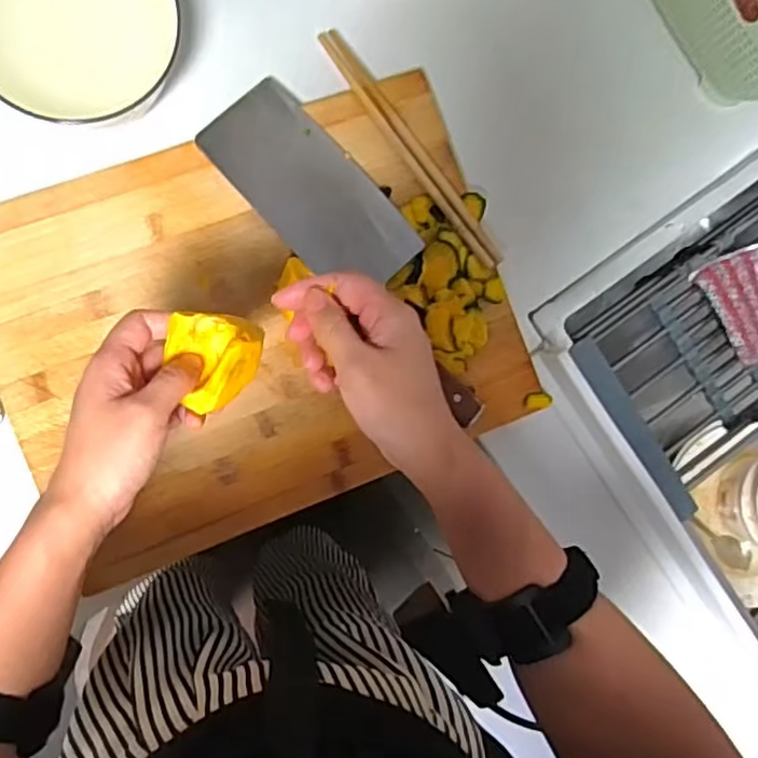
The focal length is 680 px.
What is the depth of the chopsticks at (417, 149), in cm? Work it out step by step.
Edge pixels: (324, 31), (499, 266)
Actual size ≈ 24.2 cm
Size in pixels = sqrt((499 - 324)^2 + (266 - 31)^2) = 293 px
Distance from the camera = focal length * actual size / size in pixels = 680 * 24.2 / 293 = 56.2 cm
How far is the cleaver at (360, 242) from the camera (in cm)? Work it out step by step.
Edge pixels: (210, 122), (480, 407)
Actual size ≈ 31.4 cm
Size in pixels = sqrt((480 - 210)^2 + (407 - 122)^2) = 393 px
Distance from the camera = focal length * actual size / size in pixels = 680 * 31.4 / 393 = 54.3 cm
